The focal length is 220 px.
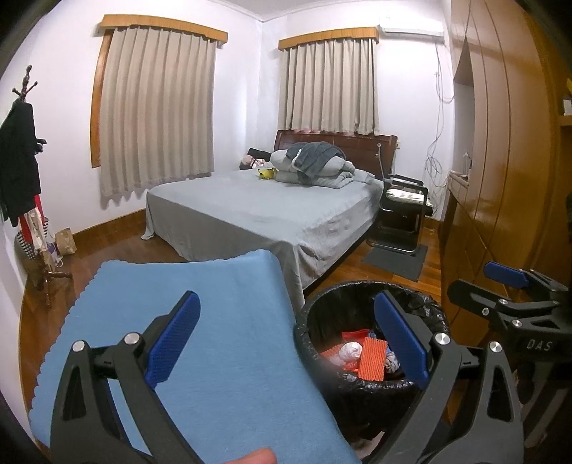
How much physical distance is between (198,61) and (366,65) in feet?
7.113

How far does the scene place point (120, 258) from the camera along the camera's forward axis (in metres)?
1.539

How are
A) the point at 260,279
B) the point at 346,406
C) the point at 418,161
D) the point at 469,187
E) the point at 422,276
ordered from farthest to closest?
the point at 418,161 → the point at 422,276 → the point at 469,187 → the point at 260,279 → the point at 346,406

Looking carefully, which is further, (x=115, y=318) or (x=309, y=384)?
(x=115, y=318)

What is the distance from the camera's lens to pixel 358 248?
1839 millimetres

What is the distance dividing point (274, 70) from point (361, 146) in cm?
197.6

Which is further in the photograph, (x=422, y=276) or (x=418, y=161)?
(x=418, y=161)

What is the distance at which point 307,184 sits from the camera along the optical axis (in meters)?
1.952

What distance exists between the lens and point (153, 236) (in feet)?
6.364

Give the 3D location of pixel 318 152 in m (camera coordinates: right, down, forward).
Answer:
(0.267, -0.712, 1.820)

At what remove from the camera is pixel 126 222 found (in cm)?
203.9

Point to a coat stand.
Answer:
(25, 90)

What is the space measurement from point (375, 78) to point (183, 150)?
2.569 meters

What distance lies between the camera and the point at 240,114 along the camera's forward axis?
3044 mm

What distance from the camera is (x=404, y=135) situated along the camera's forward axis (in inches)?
85.92

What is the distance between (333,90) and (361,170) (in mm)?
1201

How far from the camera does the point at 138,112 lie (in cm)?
173.0

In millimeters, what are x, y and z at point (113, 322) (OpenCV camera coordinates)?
(-405, 205, 360)
